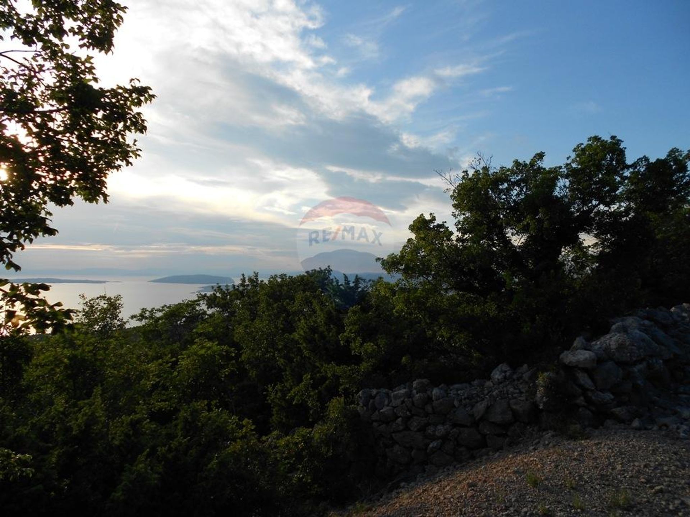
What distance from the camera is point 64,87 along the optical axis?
505cm

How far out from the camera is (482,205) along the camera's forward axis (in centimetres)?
1209

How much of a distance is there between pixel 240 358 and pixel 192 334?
3.46 m

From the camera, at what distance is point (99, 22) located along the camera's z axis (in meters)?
5.26

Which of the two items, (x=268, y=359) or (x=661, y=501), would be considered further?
(x=268, y=359)

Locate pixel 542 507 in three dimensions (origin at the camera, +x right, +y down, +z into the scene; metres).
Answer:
(2.76, 3.48, 5.49)

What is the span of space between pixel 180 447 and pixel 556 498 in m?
6.39

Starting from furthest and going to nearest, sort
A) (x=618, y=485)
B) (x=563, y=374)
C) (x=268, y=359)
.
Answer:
1. (x=268, y=359)
2. (x=563, y=374)
3. (x=618, y=485)

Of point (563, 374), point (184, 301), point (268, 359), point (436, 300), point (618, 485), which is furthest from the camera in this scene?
point (184, 301)

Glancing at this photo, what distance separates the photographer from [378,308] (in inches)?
557

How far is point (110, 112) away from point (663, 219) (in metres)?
19.6

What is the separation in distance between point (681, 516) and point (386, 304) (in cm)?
946

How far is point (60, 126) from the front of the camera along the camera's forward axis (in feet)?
16.2

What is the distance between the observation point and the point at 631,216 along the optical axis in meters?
12.0

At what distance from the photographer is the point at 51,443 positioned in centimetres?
655

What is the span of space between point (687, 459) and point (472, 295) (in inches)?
254

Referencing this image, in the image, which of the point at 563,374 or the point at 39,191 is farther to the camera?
the point at 563,374

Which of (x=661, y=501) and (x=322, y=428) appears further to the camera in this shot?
(x=322, y=428)

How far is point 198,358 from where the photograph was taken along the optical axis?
1163 centimetres

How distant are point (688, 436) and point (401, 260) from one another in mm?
7657

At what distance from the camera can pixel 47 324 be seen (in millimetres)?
3666

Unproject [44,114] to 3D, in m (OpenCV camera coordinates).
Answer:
(-3.66, -1.75, 4.79)

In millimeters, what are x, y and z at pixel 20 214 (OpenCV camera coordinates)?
(-3551, -481, 4293)
